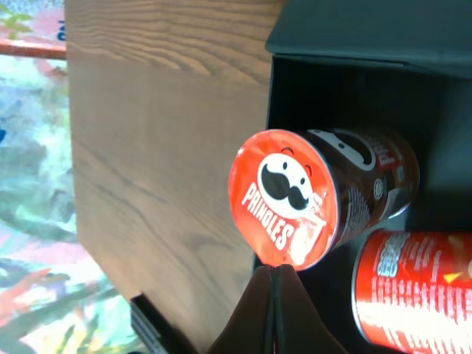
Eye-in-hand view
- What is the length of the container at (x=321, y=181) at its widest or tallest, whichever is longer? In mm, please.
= 112
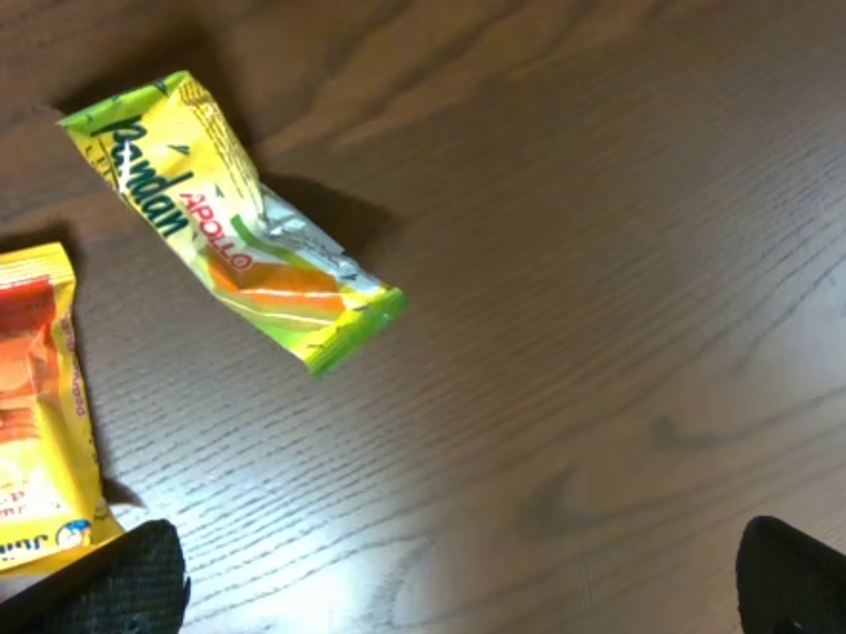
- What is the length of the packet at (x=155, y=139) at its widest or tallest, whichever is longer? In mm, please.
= 115
